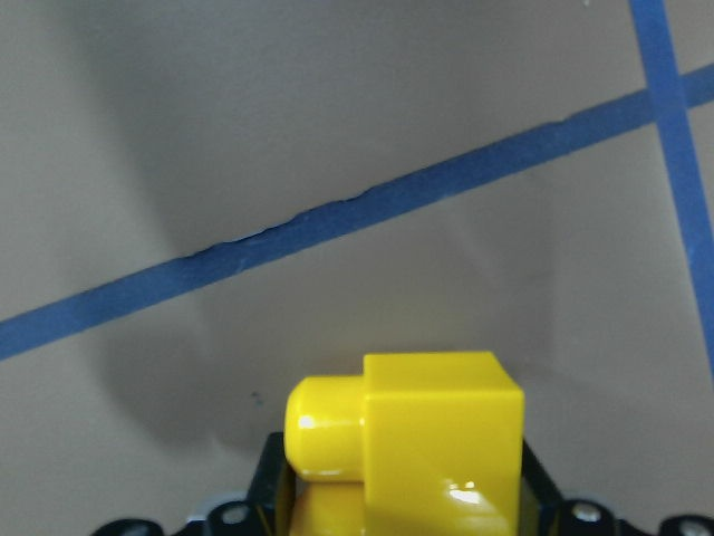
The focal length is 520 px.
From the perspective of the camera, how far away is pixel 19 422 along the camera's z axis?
0.148 metres

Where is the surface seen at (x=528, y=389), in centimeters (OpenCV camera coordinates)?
(5.3, 3.8, 16.4)

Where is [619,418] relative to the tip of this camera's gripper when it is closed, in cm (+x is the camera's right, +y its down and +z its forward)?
(7.3, -0.9, 0.9)

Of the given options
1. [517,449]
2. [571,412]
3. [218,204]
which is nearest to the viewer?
[517,449]

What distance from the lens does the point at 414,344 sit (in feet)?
0.517

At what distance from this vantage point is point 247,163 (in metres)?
0.143

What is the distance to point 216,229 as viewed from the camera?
0.145 metres

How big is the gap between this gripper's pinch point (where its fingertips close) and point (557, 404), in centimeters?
5.3

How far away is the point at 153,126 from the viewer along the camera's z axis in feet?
0.456

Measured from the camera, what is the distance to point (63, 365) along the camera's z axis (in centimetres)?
14.7

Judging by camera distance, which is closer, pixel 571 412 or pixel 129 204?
pixel 129 204

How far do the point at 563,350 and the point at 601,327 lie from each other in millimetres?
14

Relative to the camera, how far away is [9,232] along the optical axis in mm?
139

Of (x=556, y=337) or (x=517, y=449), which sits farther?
(x=556, y=337)

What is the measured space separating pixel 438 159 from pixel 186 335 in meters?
0.089

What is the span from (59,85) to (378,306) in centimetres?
10.5

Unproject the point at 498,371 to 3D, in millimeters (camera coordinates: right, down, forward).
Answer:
(36, 26, 134)

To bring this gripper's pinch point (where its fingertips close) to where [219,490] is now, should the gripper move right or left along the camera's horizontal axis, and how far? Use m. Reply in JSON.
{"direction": "left", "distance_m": 0.056}

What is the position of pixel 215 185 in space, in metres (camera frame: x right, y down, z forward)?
(-0.040, -0.023, 0.143)

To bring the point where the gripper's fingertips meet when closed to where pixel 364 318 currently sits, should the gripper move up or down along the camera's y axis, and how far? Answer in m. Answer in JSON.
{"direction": "up", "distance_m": 0.043}

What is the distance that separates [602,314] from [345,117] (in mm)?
100

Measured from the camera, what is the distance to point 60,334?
0.146 m

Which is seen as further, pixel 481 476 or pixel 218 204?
pixel 218 204

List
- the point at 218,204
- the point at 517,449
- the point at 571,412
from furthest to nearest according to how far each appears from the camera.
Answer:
the point at 571,412 → the point at 218,204 → the point at 517,449

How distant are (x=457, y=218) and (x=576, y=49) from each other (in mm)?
59

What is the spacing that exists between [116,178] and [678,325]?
0.577 feet

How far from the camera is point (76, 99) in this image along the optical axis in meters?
0.136
